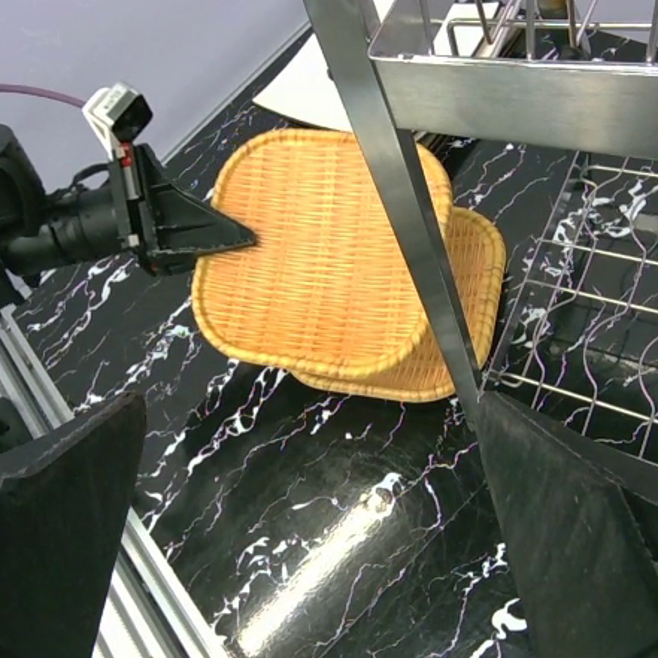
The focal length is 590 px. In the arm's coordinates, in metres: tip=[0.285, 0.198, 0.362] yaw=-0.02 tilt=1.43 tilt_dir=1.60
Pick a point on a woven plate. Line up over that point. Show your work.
Woven plate: pixel (318, 300)
Where the gripper would land: (475, 586)
Gap right in the image ~ -0.086 m
Gap up in the image ~ 0.213 m
Image right, in the arm's axes = (cos(yaw), sin(yaw)) = (cos(-0.02), sin(-0.02)) = (1.000, -0.020)
Image up, in the arm's axes = (-sin(yaw), cos(yaw)) = (0.020, 1.000)
Move = gap right * image right + gap up * image up = -0.086 * (1.000, -0.020) + 0.213 * (0.020, 1.000) = (-0.082, 0.215) m
Target = tip + move = (0.285, 0.198) + (-0.082, 0.215) = (0.203, 0.413) m
Length of the move = sqrt((-0.082)**2 + 0.215**2) = 0.230 m
Already lined up (within 0.02 m)? 0.230 >= 0.02, so no
